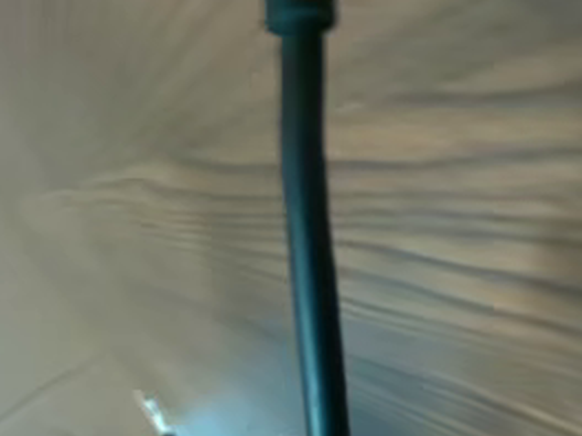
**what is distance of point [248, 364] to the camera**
About 33.6 centimetres from the camera.

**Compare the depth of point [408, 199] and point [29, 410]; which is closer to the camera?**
The nearer one is point [408, 199].

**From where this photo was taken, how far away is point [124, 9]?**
Close to 20.2 centimetres.

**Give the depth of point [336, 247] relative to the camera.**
Its depth is about 17.5 centimetres.

